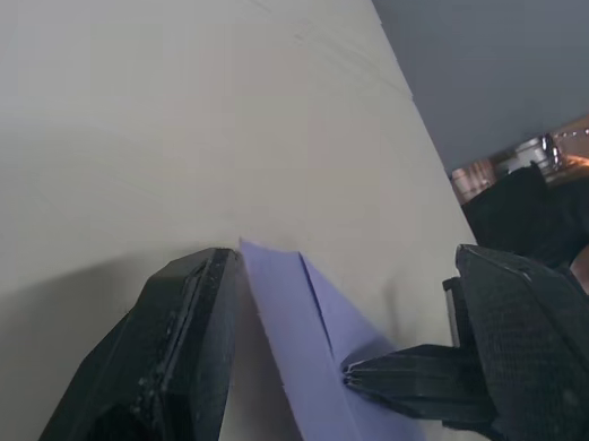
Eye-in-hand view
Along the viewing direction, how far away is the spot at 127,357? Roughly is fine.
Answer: 61 mm
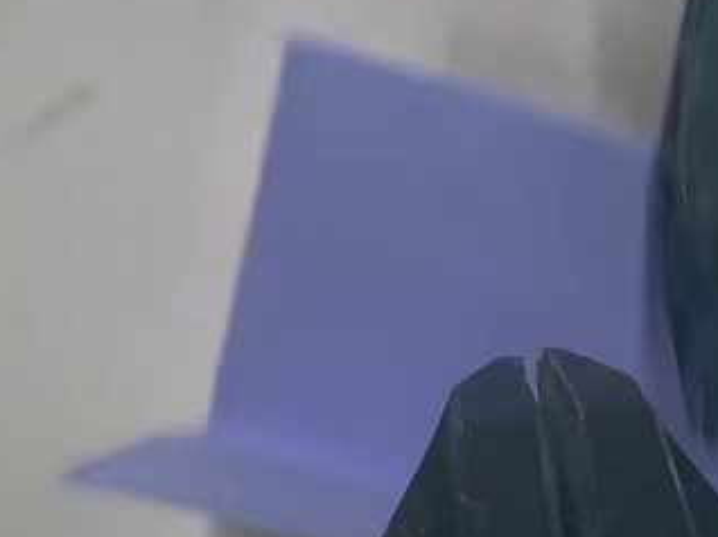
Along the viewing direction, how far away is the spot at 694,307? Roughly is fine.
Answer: 110 mm
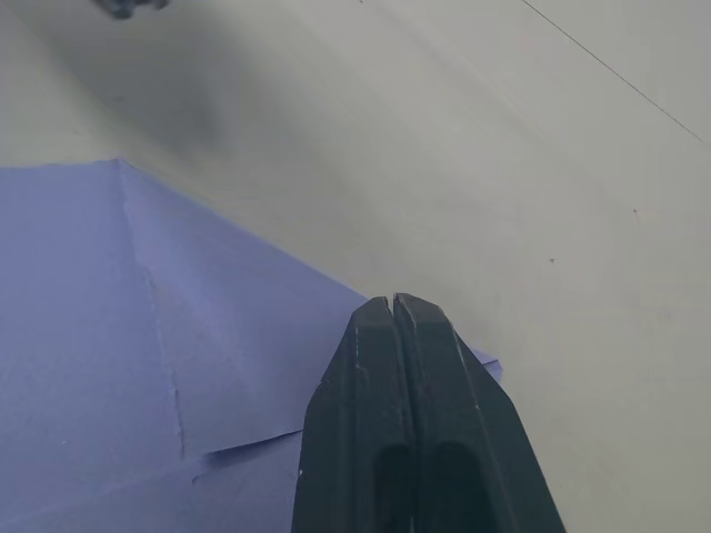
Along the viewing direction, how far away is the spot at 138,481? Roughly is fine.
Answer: 79 mm
